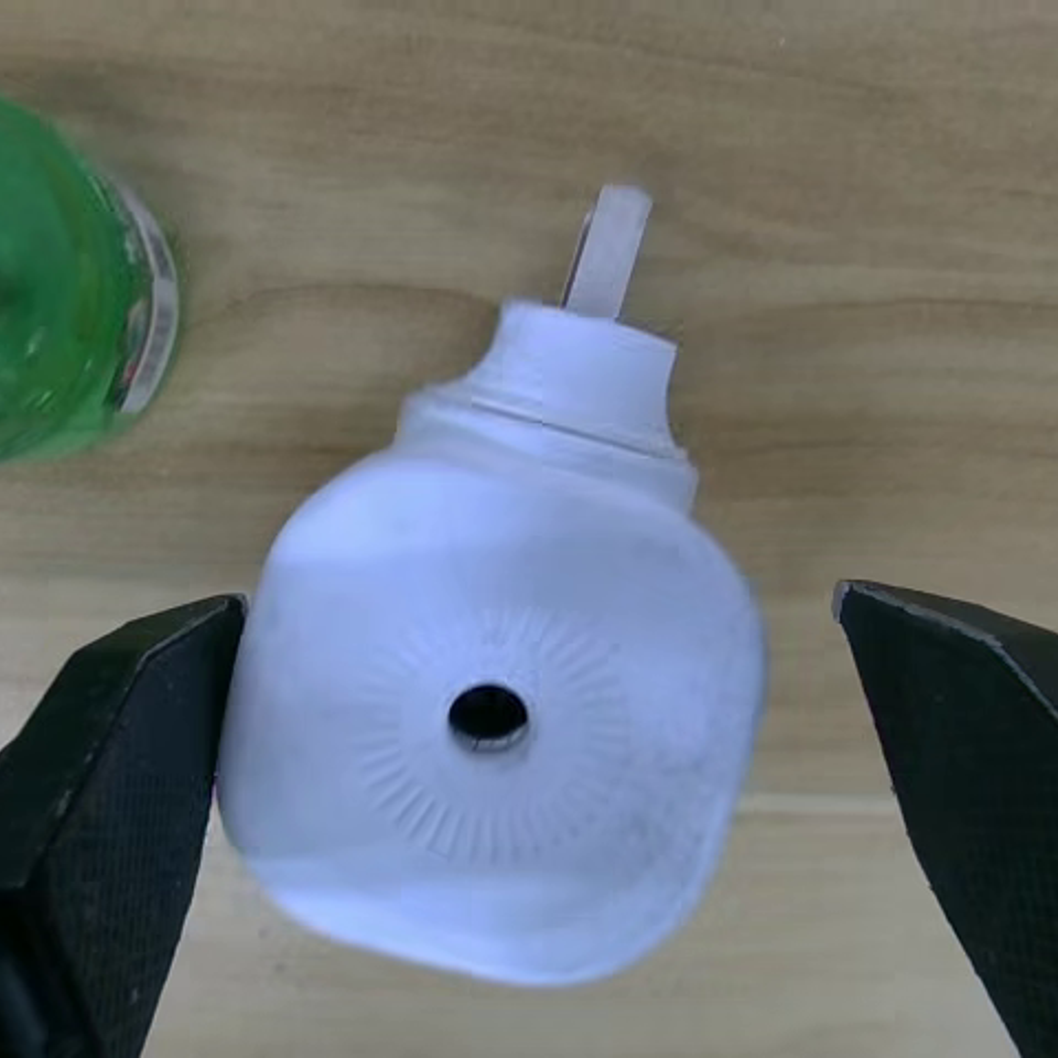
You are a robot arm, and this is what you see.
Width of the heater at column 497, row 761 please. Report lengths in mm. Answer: About 50 mm
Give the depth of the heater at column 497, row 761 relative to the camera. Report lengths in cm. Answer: About 8.5 cm
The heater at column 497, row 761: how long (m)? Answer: About 0.092 m
